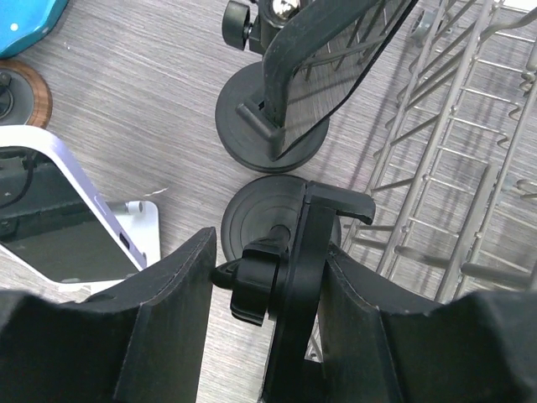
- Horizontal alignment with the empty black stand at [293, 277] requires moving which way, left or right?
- Going by the photo, right.
